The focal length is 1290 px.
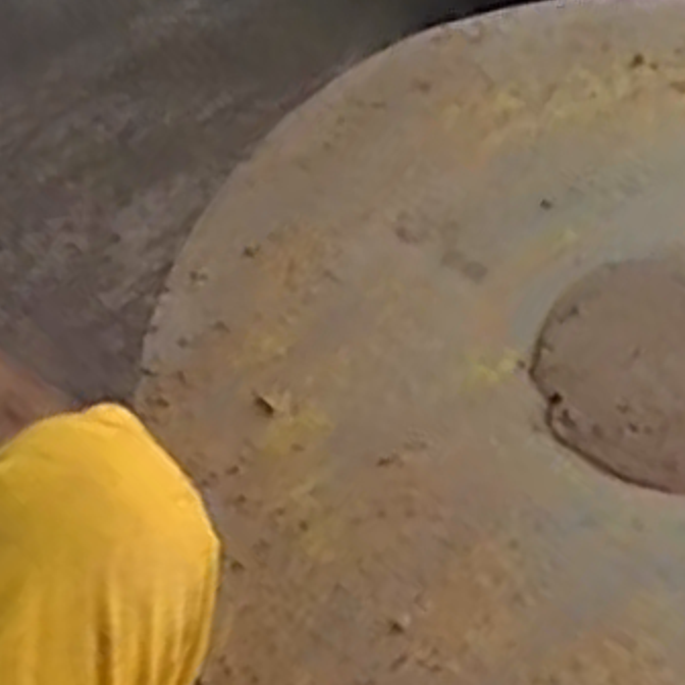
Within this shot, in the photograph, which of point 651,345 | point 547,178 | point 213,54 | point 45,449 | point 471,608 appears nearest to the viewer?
point 45,449

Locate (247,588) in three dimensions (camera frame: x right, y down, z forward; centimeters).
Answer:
(-3.8, 9.9, 54.3)

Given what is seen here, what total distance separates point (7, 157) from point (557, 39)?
62.6 cm

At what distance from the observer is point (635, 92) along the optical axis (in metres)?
0.665

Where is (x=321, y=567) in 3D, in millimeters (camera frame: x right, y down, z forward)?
(-8, 92, 544)

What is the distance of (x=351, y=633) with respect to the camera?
526 mm

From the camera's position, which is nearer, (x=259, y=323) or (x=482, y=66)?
(x=259, y=323)

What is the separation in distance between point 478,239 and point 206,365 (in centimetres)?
14.4

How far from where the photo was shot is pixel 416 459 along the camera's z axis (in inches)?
22.19

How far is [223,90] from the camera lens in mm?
1161

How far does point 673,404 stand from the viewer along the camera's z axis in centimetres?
56.0

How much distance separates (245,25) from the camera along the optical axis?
121.9 cm

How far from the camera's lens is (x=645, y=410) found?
561 millimetres

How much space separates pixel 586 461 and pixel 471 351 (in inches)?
2.86

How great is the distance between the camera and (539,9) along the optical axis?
27.84 inches

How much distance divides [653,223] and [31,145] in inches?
27.79

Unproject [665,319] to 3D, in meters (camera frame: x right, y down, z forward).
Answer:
(0.148, -0.011, 0.585)

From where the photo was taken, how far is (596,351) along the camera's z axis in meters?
0.583

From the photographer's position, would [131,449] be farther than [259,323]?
No

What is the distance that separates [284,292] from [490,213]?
109 mm

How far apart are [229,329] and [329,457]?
0.277 feet

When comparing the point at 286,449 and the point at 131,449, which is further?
the point at 286,449

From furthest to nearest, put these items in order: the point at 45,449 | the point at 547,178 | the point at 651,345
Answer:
the point at 547,178, the point at 651,345, the point at 45,449
